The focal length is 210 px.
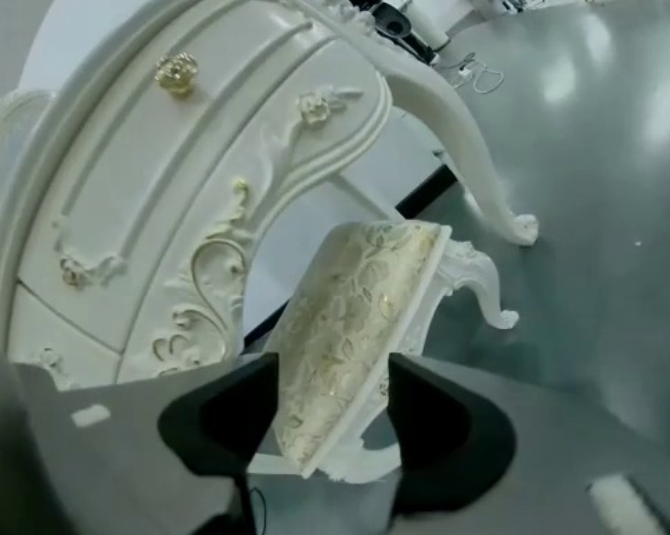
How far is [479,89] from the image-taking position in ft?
2.419

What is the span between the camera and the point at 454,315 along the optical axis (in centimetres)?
48.8

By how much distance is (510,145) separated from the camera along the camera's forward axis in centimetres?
52.3

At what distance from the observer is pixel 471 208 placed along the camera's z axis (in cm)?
57.1

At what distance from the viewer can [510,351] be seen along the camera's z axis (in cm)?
34.8

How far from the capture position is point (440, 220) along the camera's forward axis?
2.150 ft

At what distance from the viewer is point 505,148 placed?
534 millimetres

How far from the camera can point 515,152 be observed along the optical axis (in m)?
0.497
